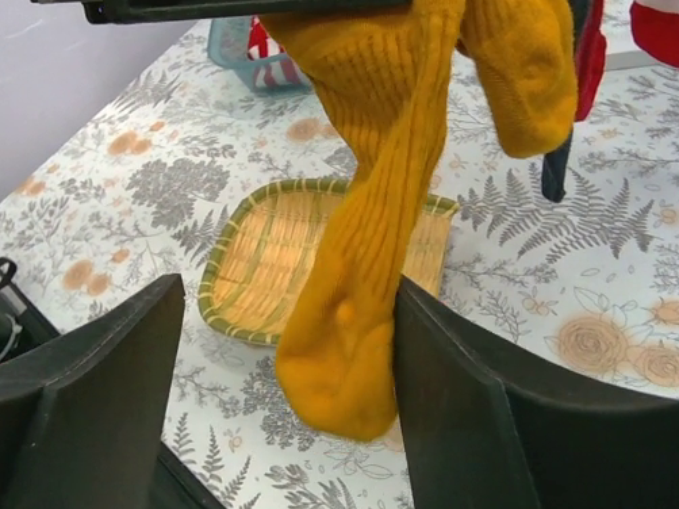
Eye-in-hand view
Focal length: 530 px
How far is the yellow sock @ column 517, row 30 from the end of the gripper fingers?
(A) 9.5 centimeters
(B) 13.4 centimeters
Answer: (A) 9.5 centimeters
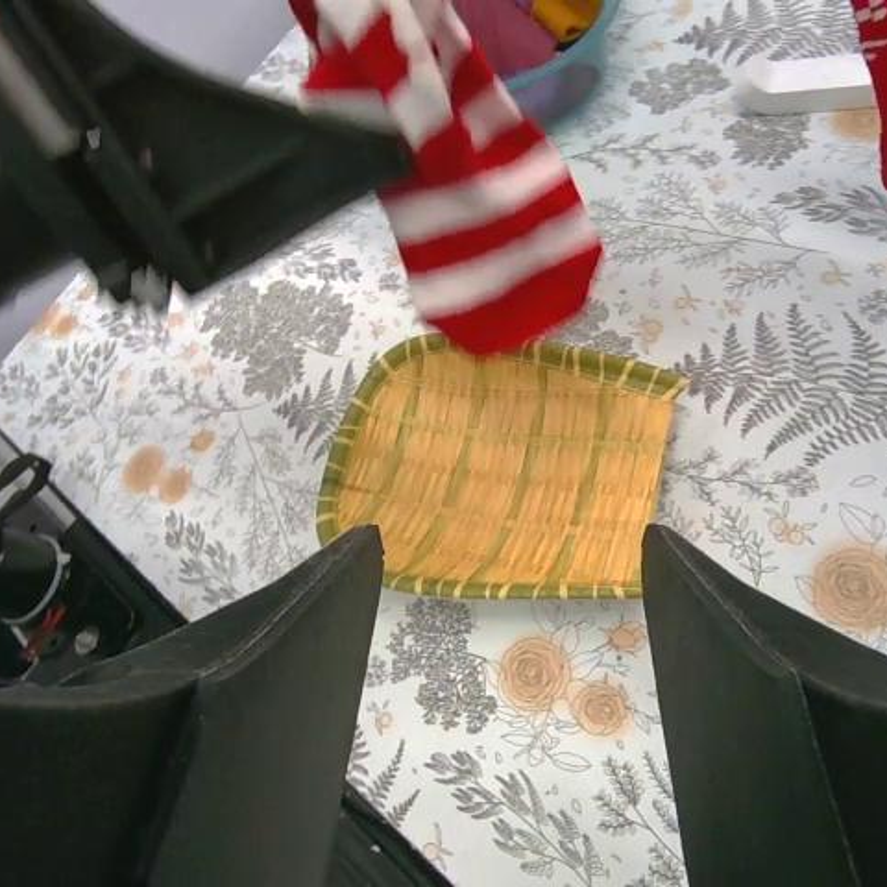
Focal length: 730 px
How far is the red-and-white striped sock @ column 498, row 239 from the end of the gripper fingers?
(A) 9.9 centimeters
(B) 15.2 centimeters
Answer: (B) 15.2 centimeters
